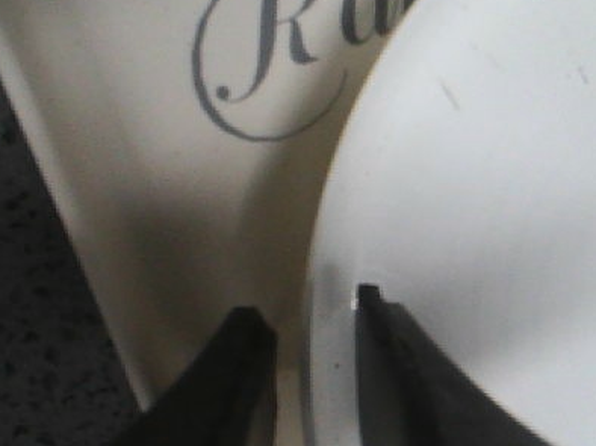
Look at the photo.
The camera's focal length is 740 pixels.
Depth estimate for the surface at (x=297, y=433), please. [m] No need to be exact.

The camera is 0.14 metres from the surface at (x=297, y=433).

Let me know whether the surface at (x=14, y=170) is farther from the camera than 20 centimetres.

no

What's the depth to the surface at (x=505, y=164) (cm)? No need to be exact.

Somewhere near 15 centimetres.

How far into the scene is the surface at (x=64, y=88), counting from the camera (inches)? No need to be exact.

It's about 5 inches away.

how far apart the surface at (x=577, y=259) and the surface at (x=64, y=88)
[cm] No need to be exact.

roughly 10 centimetres

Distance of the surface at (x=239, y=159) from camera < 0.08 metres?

no

